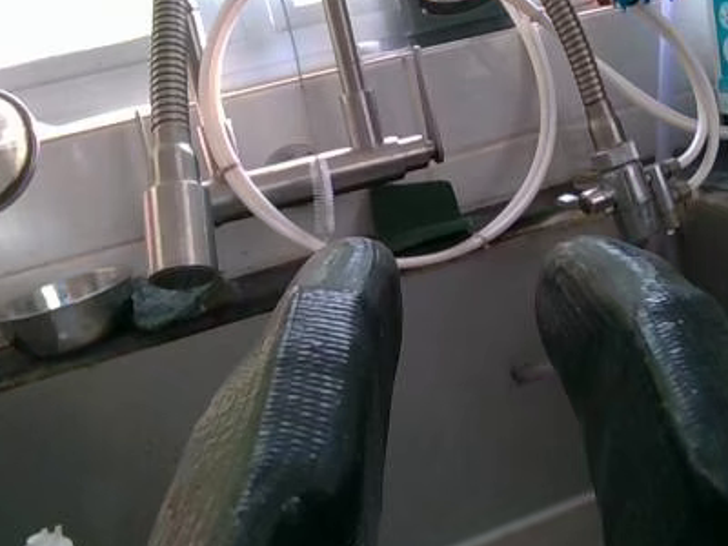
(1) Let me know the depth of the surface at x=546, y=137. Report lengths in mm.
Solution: 518 mm
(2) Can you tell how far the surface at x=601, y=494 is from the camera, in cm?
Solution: 8.1 cm
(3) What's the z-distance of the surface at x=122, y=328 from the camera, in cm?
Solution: 48.2 cm
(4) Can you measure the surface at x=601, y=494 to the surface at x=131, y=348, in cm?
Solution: 42.2 cm
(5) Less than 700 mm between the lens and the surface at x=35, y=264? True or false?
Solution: True
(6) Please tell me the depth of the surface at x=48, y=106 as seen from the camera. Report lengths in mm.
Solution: 554 mm
